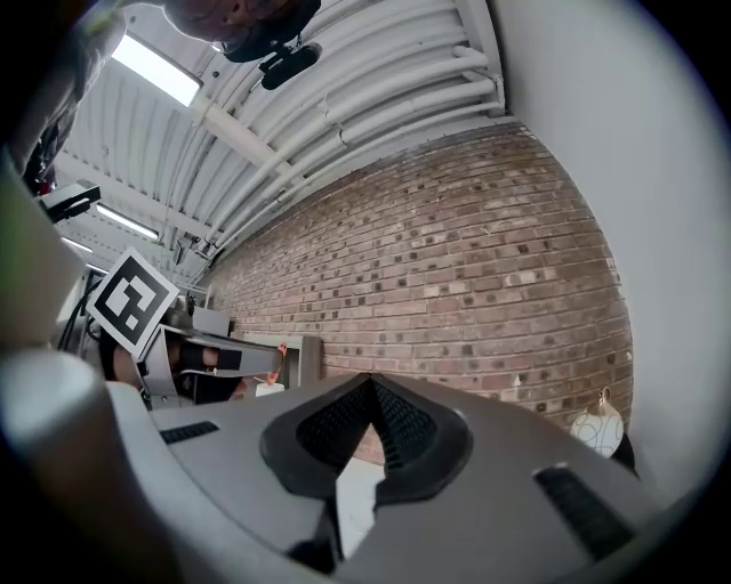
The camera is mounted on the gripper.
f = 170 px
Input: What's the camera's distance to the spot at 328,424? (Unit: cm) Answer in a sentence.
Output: The camera sees the spot at 328,424 at a depth of 6.6 centimetres.
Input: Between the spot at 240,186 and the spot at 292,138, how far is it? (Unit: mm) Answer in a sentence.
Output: The distance separating the spot at 292,138 and the spot at 240,186 is roughly 1104 millimetres.
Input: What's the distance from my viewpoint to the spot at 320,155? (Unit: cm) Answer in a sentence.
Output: Along the camera's viewing axis, the spot at 320,155 is 98.0 centimetres out.
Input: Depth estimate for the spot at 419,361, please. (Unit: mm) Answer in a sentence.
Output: Along the camera's viewing axis, the spot at 419,361 is 618 millimetres out.
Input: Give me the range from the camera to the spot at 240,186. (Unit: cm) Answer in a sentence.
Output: Along the camera's viewing axis, the spot at 240,186 is 146.5 centimetres out.
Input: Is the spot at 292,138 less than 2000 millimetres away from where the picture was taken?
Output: Yes.
